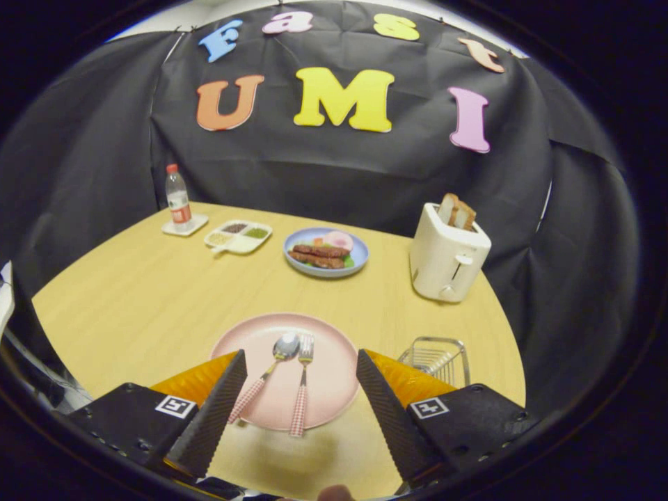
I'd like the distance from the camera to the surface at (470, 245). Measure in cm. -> I'd say 36.0 centimetres.
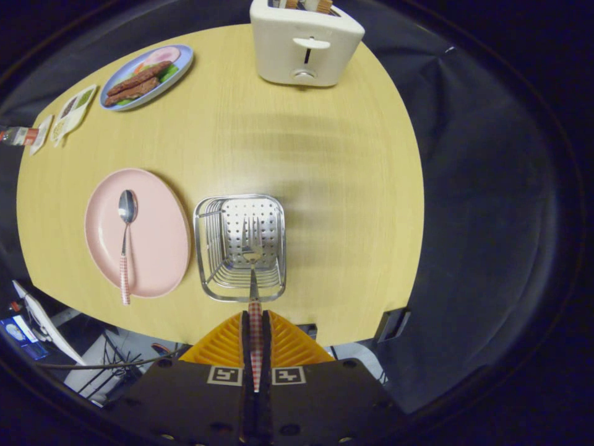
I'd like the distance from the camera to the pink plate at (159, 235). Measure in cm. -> I'd say 23.1 centimetres.
